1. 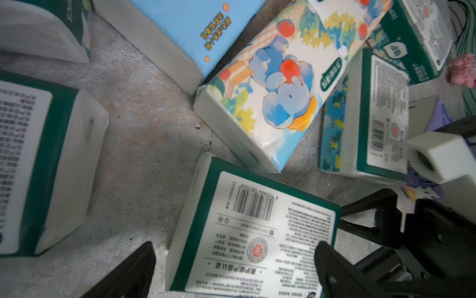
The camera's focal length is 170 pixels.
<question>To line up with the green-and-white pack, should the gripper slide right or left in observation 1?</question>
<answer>left</answer>
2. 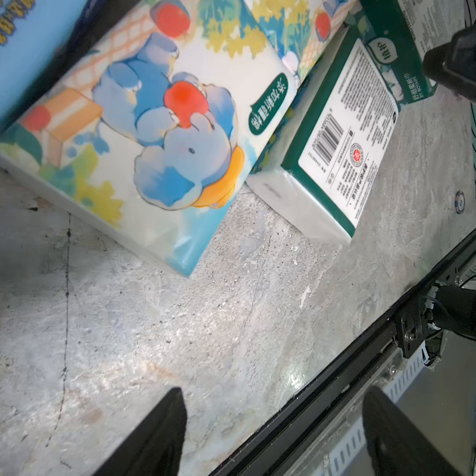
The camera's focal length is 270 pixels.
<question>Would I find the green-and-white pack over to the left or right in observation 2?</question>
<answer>right</answer>
